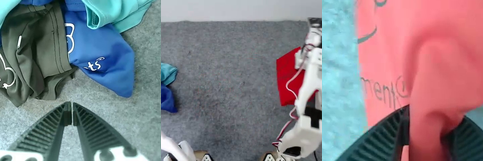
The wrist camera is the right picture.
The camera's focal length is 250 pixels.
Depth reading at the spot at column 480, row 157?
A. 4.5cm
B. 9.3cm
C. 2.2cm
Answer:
B
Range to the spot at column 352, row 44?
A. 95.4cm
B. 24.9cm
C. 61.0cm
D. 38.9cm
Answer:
B
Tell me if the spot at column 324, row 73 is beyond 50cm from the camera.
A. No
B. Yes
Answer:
A
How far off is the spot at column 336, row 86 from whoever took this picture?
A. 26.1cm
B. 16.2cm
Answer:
A
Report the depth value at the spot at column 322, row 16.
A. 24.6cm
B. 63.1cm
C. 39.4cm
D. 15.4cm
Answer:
A
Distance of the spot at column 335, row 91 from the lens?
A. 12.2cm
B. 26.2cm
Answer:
B
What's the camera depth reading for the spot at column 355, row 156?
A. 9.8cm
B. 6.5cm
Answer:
A
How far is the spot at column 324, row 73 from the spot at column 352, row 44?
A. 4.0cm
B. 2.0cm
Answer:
A
